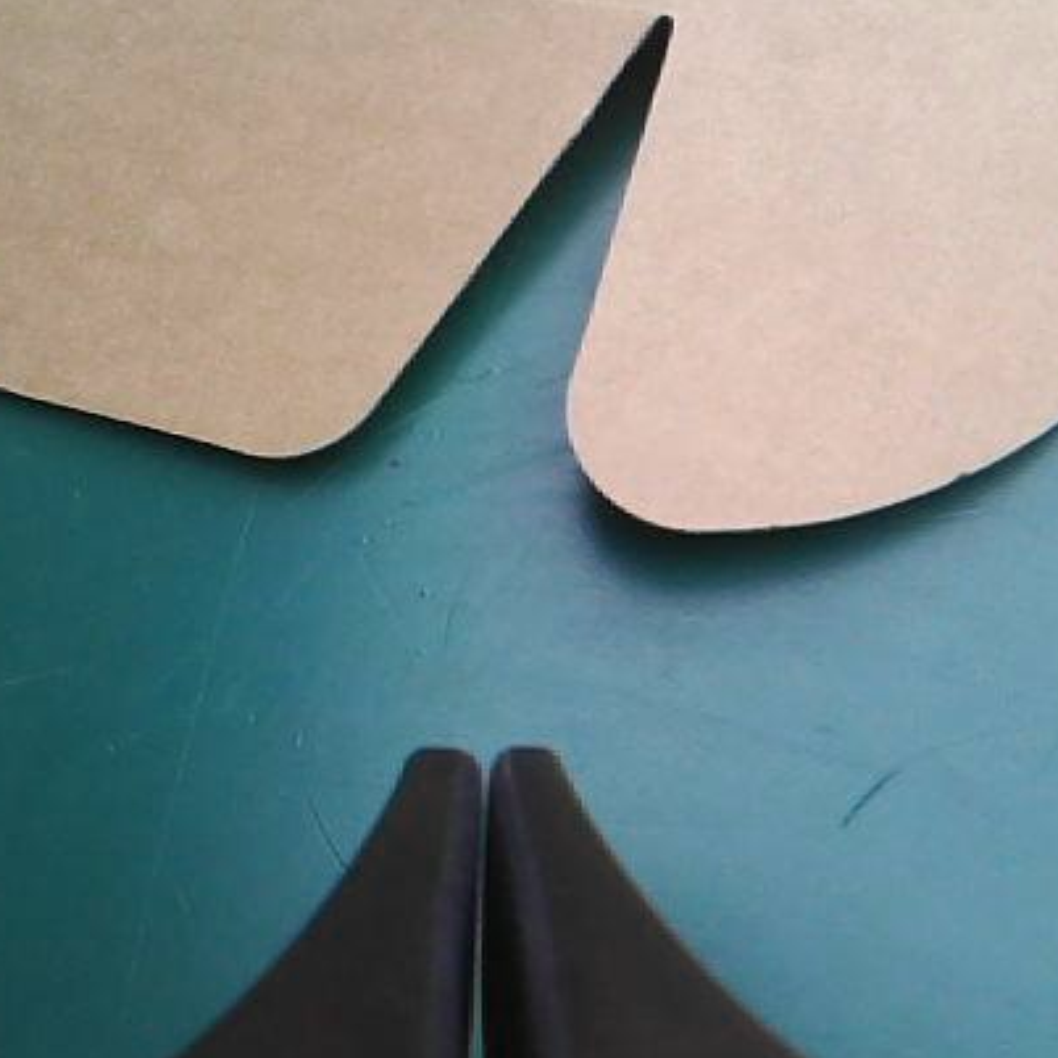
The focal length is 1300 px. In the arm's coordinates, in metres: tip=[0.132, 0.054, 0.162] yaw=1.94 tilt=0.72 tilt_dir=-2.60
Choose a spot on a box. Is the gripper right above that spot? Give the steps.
Box: at (890, 222)
Going straight down, the gripper lands at: (543, 892)
Gap right in the picture: about 0.059 m
Gap up in the picture: about 0.107 m
Picture right, in the arm's axes = (cos(yaw), sin(yaw)) = (cos(1.94), sin(1.94)) = (-0.361, 0.933)
Picture up, in the arm's axes = (-sin(yaw), cos(yaw)) = (-0.933, -0.361)
Move = gap right * picture right + gap up * picture up = 0.059 * (-0.361, 0.933) + 0.107 * (-0.933, -0.361) = (-0.121, 0.016) m
Target = tip + move = (0.132, 0.054) + (-0.121, 0.016) = (0.011, 0.070) m
Length of the move = sqrt((-0.121)^2 + 0.016^2) = 0.122 m
Lined up (within 0.02 m)? 0.122 >= 0.02, so no
